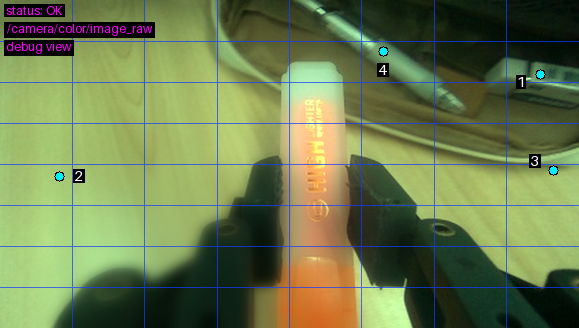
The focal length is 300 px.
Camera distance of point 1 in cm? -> 13.8
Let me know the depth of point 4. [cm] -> 15.6
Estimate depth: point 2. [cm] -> 14.6
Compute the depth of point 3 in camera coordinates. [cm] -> 14.3
